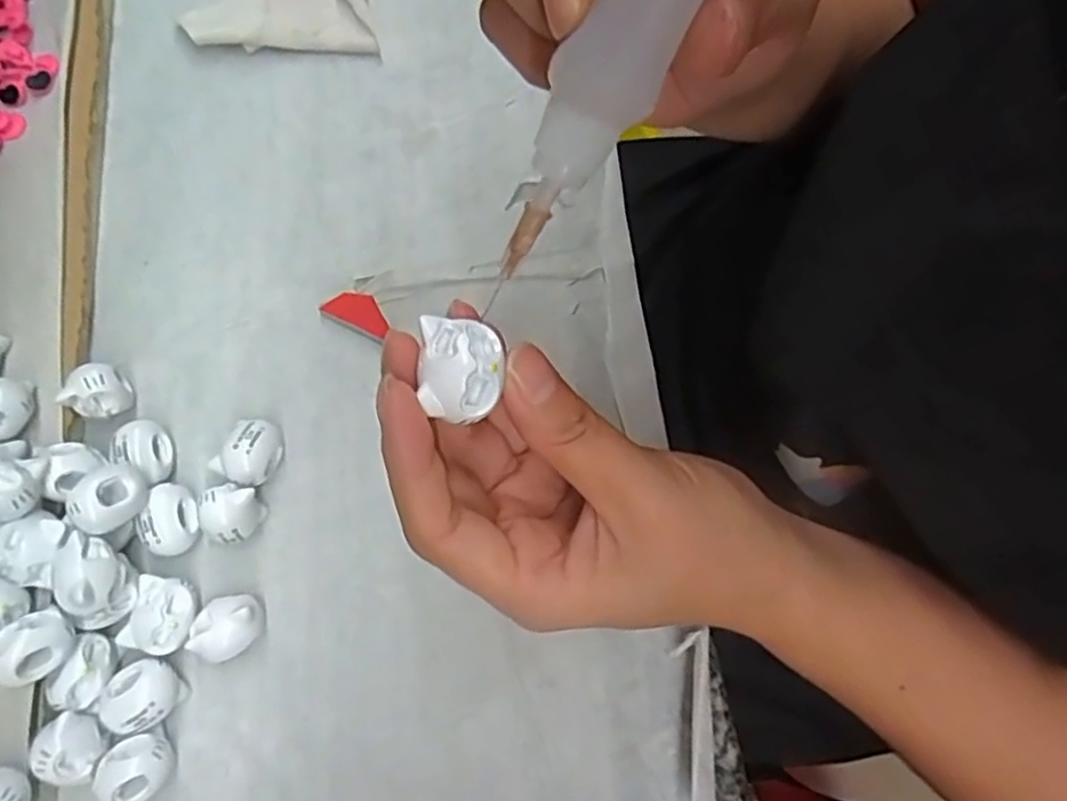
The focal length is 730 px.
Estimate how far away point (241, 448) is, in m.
0.266
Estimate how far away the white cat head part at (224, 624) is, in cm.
25.8
